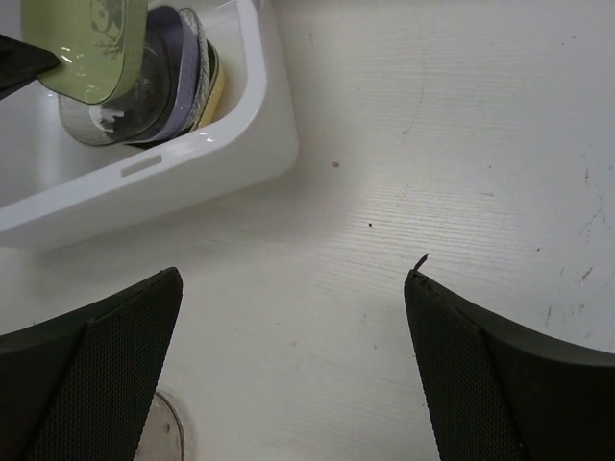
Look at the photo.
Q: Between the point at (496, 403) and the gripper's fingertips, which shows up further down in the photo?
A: In the photo, the point at (496, 403) appears further down.
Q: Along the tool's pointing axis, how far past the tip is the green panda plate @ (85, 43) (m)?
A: 0.290 m more.
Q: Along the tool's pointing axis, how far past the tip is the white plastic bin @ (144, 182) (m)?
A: 0.124 m more.
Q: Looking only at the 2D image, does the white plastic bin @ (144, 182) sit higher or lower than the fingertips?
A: In the 2D image, the white plastic bin @ (144, 182) appears higher than the fingertips.
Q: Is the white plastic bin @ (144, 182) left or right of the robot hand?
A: The answer is left.
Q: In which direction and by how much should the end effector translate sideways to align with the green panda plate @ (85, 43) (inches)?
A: It's 8.3 in left.
